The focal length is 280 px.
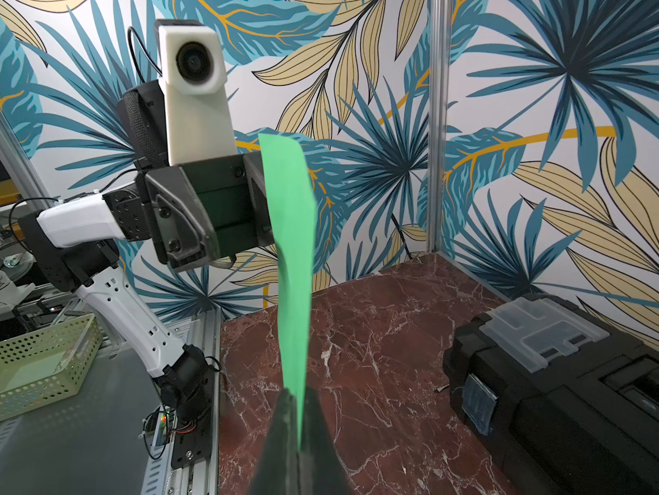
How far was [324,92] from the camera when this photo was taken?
2.225 feet

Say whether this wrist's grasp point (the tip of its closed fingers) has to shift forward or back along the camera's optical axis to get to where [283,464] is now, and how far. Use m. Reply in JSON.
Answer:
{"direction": "back", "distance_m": 0.032}

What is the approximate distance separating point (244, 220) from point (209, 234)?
8.2cm

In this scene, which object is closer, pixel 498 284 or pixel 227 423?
pixel 227 423

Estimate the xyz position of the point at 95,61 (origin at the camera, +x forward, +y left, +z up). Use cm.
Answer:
(50.8, 47.6, 35.3)

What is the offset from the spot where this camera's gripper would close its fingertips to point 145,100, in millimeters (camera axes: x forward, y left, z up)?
(119, 144, 164)

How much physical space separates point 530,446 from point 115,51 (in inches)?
36.08

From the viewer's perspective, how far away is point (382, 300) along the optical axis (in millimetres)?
790

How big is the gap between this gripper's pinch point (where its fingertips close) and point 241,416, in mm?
554

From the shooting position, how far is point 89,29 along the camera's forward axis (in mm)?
487

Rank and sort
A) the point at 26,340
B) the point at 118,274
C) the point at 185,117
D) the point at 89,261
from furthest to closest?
the point at 26,340
the point at 118,274
the point at 89,261
the point at 185,117

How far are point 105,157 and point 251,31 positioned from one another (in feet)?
1.381

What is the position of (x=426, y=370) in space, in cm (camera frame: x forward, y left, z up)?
(59.9, -19.4, -23.5)

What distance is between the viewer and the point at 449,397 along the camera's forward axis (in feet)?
1.805

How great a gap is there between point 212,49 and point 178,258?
12.1cm

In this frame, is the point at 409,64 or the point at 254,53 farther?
the point at 409,64

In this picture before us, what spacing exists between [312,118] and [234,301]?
1.784 ft

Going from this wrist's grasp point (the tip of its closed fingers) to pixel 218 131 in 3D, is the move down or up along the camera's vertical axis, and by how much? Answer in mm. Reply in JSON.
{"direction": "up", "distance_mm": 128}

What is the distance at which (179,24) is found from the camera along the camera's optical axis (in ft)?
0.501

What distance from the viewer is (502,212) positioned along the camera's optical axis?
0.715m

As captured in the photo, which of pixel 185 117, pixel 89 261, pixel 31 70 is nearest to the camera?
pixel 185 117

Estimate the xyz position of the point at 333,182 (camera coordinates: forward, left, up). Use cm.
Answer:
(78.6, -0.7, 17.1)

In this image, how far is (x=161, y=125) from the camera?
0.223 m

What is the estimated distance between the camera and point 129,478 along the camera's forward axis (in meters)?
0.464

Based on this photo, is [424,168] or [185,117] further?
[424,168]

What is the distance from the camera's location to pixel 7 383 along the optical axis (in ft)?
2.163

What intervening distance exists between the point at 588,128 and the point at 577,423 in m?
0.443
